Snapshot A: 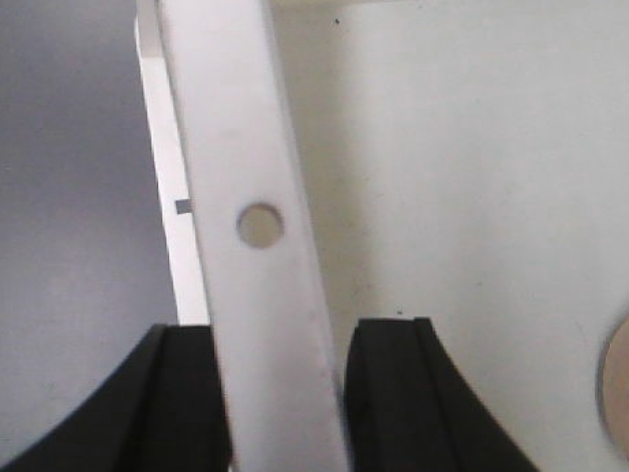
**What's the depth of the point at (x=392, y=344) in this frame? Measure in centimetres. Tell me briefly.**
Maybe 9.8 cm.

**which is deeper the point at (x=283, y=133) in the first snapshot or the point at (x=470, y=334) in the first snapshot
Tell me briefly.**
The point at (x=470, y=334) in the first snapshot is further away.

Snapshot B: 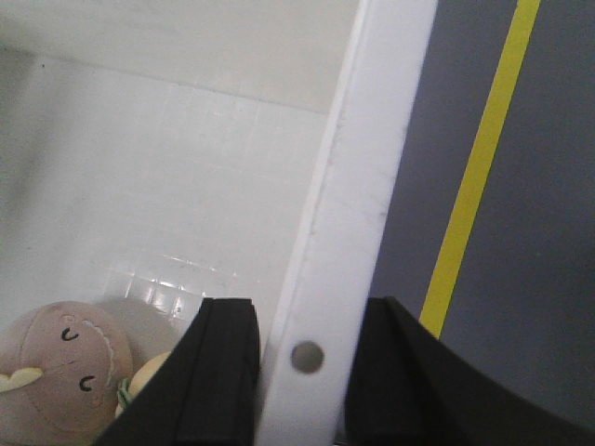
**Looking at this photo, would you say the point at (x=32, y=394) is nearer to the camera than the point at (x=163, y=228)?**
Yes.

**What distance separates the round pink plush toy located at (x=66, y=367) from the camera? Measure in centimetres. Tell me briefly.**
The camera is 26.0 cm from the round pink plush toy located at (x=66, y=367).

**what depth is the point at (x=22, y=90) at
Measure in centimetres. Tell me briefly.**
36.4 cm from the camera.

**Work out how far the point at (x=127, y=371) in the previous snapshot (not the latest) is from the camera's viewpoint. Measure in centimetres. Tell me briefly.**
Depth: 9.3 cm.

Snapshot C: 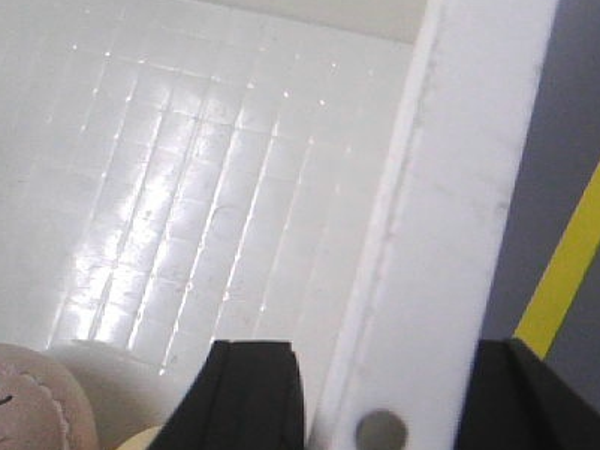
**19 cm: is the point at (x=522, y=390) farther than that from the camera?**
No.

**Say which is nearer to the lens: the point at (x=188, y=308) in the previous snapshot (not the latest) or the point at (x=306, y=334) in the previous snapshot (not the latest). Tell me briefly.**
Closer: the point at (x=306, y=334) in the previous snapshot (not the latest)

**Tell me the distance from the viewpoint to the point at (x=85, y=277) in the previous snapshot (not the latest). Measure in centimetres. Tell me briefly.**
The point at (x=85, y=277) in the previous snapshot (not the latest) sits about 33.5 cm away.

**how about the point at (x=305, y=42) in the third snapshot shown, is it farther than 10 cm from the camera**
Yes.

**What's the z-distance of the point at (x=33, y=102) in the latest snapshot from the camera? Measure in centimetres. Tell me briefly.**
Around 36.7 cm.

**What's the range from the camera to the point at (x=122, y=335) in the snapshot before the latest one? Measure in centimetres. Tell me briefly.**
29.0 cm.

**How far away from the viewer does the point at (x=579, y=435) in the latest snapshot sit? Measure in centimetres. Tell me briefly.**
Looks like 8.4 cm.

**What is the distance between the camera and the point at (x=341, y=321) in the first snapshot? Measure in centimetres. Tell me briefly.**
Looks like 30.7 cm.

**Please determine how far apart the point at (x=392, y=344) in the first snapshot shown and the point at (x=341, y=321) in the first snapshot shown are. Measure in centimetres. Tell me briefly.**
roughly 21.1 cm

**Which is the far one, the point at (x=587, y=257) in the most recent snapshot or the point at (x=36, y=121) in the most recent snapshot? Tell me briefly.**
It's the point at (x=587, y=257) in the most recent snapshot.

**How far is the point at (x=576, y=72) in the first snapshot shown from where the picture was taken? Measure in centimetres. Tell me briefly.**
Looks like 34.9 cm.

